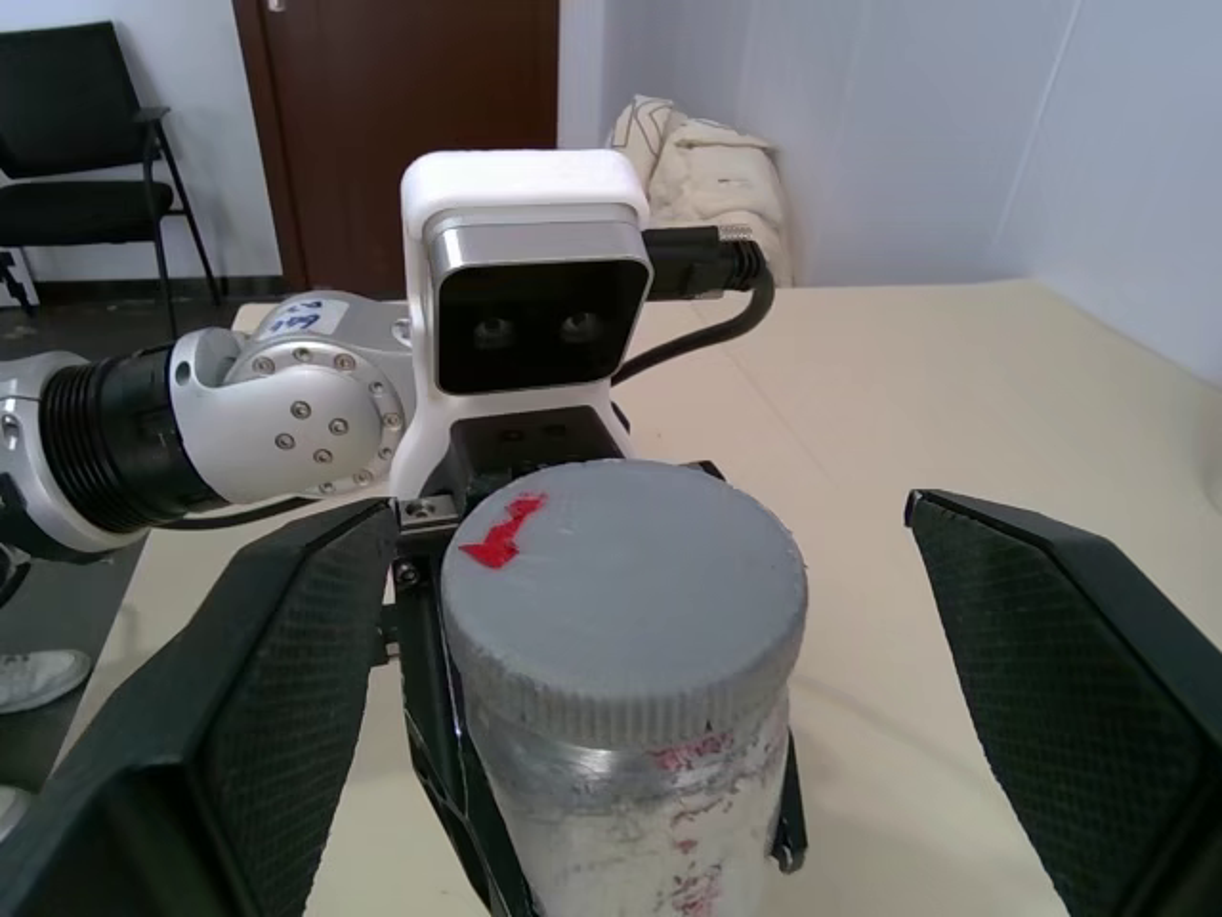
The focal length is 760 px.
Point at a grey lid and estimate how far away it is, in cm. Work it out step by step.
Pixel: (638, 619)
Endpoints: (443, 604), (804, 604)
Size in pixels = 804 - 443 = 361 px
Actual size ≈ 4.2 cm
Distance from the camera = focal length × actual size / size in pixels = 760 × 4.2 / 361 = 8.8 cm
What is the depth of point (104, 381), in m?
0.224
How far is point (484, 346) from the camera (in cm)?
15.2
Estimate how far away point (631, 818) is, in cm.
8.7
